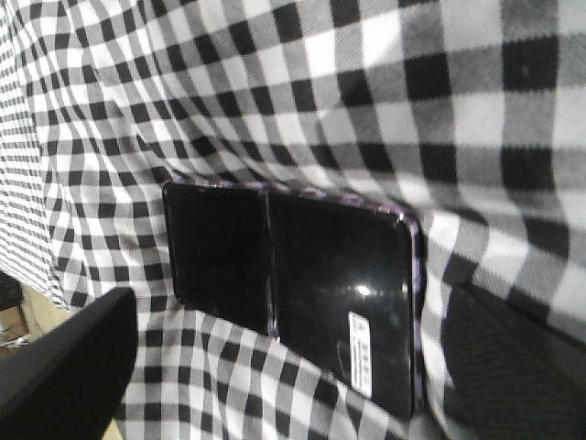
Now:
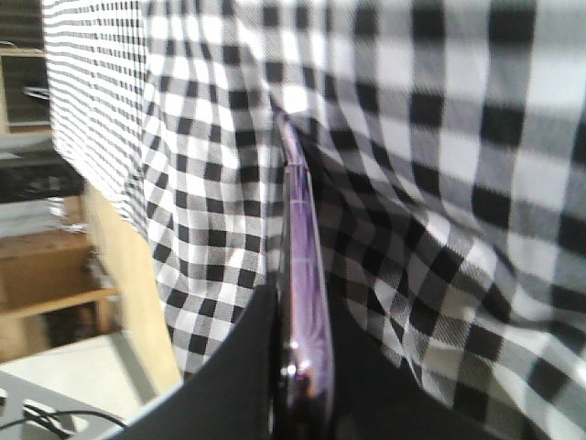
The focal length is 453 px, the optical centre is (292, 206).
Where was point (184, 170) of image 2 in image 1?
[83, 215]
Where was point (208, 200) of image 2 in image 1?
[106, 237]
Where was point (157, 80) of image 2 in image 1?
[46, 147]
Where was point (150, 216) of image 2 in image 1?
[63, 270]
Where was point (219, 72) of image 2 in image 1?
[94, 128]
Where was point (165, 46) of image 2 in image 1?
[47, 117]
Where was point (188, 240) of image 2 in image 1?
[99, 278]
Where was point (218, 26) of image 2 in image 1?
[83, 89]
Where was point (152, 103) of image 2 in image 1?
[49, 172]
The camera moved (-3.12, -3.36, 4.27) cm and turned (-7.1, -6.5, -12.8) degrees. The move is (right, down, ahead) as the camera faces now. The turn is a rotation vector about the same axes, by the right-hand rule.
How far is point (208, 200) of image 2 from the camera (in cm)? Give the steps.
Same point in image 1: (106, 237)
Lens distortion: small
Without the rotation = (106, 237) rotated by (7.1, 6.5, 12.8) degrees = (167, 146)
Parallax in y = 146 - 200 = -54 px
Pixels from centre = 146 - 206 = -60 px
Depth = (focal length × move down - pixels from centre × move ahead) / parallax = (453 × (-3.36) - (-60) × 4.27) / (-54) = (-1522.08 - (-256.2)) / (-54) = -1265.88 / (-54) = 23.4 cm
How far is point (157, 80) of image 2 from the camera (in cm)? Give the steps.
Same point in image 1: (46, 147)
Lens distortion: small
Without the rotation = (46, 147) rotated by (7.1, 6.5, 12.8) degrees = (127, 47)
Parallax in y = 47 - 80 = -33 px
Pixels from centre = 47 - 206 = -159 px
Depth = (focal length × move down - pixels from centre × move ahead) / parallax = (453 × (-3.36) - (-159) × 4.27) / (-33) = (-1522.08 - (-678.93)) / (-33) = -843.15 / (-33) = 25.6 cm
